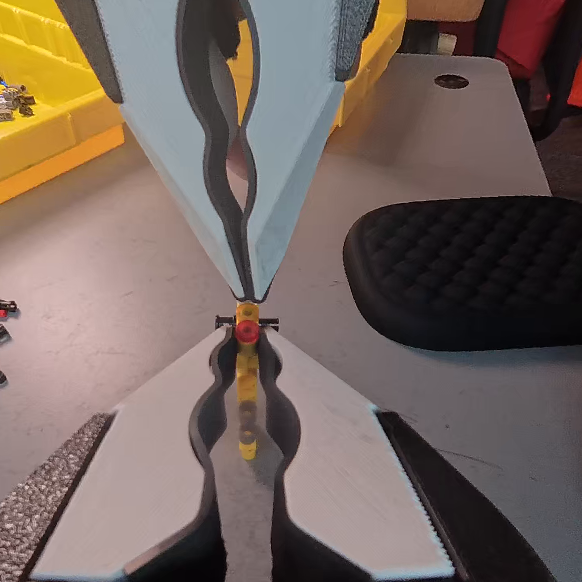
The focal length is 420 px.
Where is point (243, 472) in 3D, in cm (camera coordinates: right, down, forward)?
(-2.3, 9.0, 19.0)

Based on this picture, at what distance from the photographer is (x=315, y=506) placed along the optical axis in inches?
2.71

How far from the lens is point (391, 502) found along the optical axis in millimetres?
71

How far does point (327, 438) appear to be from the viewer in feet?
0.281

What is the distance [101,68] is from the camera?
0.397 ft

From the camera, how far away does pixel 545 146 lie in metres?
2.106

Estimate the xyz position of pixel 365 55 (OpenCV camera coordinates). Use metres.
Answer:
(0.063, -0.200, 0.442)

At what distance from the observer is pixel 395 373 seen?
240mm

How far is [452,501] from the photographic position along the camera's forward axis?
2.84 inches

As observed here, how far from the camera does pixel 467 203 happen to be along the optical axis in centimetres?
32.7

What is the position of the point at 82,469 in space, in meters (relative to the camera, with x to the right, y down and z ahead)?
(-0.040, 0.035, 0.073)

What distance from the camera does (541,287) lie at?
26.6 centimetres
